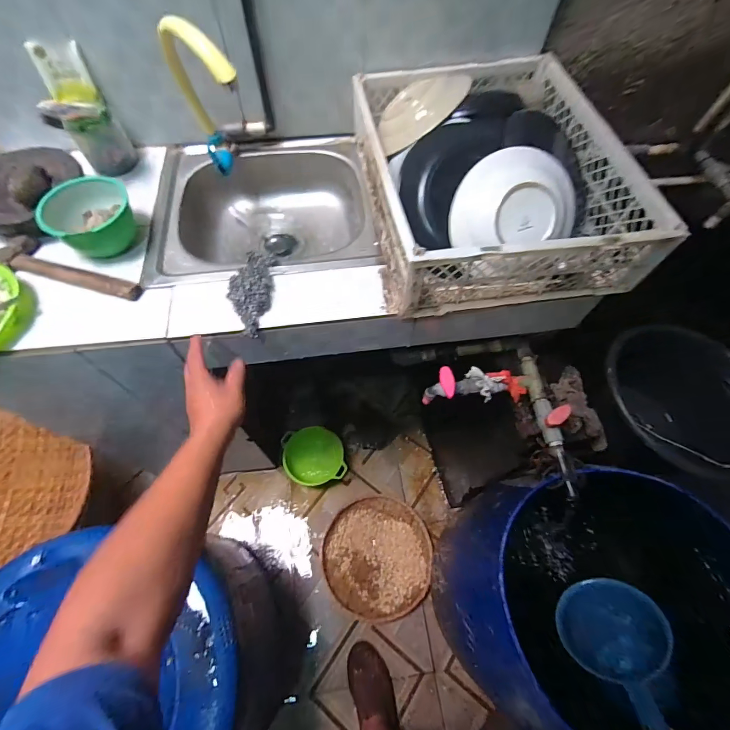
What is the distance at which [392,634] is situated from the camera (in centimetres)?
113.3

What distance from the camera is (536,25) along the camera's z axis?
0.698 meters

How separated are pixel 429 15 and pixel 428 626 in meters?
1.522

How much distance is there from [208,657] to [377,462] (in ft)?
2.825

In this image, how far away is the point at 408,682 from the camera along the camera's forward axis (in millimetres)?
1077

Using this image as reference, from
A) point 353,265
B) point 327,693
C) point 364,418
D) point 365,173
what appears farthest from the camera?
point 364,418

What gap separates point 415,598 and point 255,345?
1.003 metres

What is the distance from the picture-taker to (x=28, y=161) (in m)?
0.674

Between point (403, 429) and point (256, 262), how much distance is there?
996 mm

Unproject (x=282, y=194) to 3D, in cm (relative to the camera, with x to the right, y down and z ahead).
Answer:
(-20.0, -41.2, 89.1)

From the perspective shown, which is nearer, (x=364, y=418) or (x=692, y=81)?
(x=692, y=81)

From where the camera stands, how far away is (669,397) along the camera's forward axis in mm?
798

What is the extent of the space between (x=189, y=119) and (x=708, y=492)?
1240 millimetres

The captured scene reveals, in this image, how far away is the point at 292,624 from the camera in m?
1.138

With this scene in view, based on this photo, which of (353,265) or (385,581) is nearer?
(353,265)

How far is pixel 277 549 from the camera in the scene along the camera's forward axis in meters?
1.288

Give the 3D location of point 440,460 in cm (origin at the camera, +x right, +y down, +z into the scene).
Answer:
(28.0, 35.1, 135.3)

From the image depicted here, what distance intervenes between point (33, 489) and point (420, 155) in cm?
133.5

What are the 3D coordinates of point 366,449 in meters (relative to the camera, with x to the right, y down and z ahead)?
(0.006, 0.325, 1.409)

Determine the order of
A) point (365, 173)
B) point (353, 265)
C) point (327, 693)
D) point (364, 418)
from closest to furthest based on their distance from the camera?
point (353, 265) < point (365, 173) < point (327, 693) < point (364, 418)

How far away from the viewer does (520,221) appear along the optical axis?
552 millimetres

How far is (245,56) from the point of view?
669 mm

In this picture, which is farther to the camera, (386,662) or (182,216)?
(386,662)
